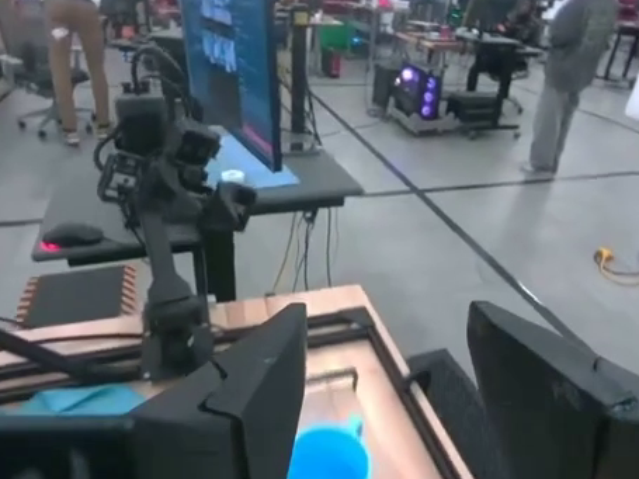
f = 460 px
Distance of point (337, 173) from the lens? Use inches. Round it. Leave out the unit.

52

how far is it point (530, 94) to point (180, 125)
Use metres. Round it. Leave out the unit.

6.65

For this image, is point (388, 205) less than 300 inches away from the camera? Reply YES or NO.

YES

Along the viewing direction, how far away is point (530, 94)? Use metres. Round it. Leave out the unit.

6.16

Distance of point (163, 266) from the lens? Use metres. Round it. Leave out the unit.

0.75

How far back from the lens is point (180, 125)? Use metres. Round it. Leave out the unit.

0.58

